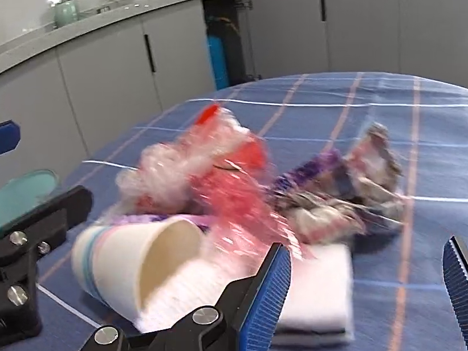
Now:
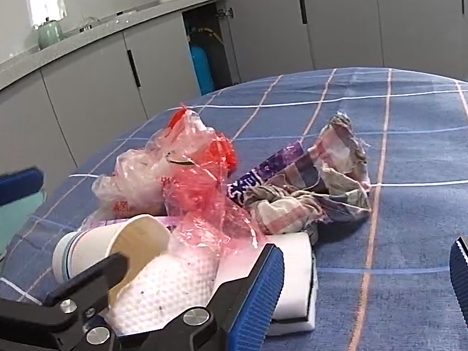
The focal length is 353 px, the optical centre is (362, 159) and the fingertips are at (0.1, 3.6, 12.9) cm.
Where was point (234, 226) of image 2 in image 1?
[272, 234]
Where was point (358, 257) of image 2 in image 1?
[393, 271]
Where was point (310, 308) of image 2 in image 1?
[348, 321]
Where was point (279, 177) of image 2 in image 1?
[313, 183]
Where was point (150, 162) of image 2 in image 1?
[178, 158]
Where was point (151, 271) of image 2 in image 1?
[186, 277]
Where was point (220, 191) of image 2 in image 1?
[260, 198]
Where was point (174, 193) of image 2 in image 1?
[210, 196]
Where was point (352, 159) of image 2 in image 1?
[386, 170]
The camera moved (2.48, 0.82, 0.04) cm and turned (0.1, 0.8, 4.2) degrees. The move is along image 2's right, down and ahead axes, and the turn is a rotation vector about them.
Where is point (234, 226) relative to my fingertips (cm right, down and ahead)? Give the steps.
In image 1: (272, 234)
Lens distortion: too large to triangulate
Estimated depth ≈ 19.9 cm
Right of the camera ≈ -7.7 cm
Down from the camera ≈ 4.0 cm
From the fingertips = (right, down, depth) − fingertips = (-7.7, 4.0, 19.9) − (0.1, 3.6, 12.9) = (-7.8, 0.4, 7.0) cm
Between the fingers? no
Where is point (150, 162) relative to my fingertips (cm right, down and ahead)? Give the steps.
In image 1: (178, 158)
Lens distortion: too large to triangulate
Estimated depth ≈ 24.5 cm
Right of the camera ≈ -16.9 cm
Down from the camera ≈ 0.2 cm
From the fingertips = (right, down, depth) − fingertips = (-16.9, 0.2, 24.5) − (0.1, 3.6, 12.9) = (-17.0, -3.4, 11.6) cm
Between the fingers? no
